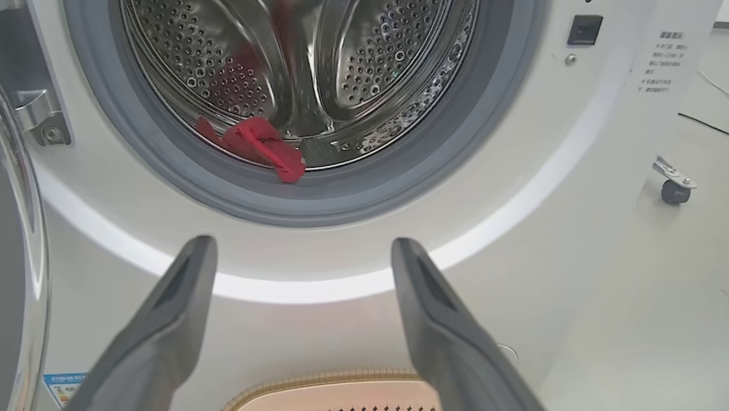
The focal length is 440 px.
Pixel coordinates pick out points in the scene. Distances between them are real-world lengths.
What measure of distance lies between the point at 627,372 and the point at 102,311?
25.86 inches

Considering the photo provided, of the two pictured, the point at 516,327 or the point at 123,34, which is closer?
the point at 123,34

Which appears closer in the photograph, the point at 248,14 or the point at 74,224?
the point at 74,224

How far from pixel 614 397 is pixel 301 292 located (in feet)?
1.497

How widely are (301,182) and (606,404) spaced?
1.614 feet

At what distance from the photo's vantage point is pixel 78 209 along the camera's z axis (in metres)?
0.313

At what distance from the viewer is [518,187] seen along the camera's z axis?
1.262 feet

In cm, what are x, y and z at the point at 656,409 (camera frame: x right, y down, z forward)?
(36.4, 25.5, 59.5)

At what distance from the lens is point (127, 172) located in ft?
1.033

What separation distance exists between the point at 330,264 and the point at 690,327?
635 millimetres

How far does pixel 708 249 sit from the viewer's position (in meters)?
0.895

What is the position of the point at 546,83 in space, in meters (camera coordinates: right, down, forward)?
(0.134, -0.091, 0.336)

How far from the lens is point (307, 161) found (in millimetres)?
417

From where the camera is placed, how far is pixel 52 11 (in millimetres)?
242

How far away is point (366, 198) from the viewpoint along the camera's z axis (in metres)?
0.363

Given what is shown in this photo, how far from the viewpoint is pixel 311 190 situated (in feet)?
1.224

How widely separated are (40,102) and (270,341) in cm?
28.2

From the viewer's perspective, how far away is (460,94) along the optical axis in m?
0.352

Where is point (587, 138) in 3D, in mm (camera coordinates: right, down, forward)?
(171, -52, 355)

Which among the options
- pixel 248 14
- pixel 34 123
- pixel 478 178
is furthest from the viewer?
pixel 248 14

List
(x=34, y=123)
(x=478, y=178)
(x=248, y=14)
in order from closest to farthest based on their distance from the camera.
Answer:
(x=34, y=123)
(x=478, y=178)
(x=248, y=14)

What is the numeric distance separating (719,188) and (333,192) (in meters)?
1.120

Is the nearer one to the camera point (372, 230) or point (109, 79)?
point (109, 79)
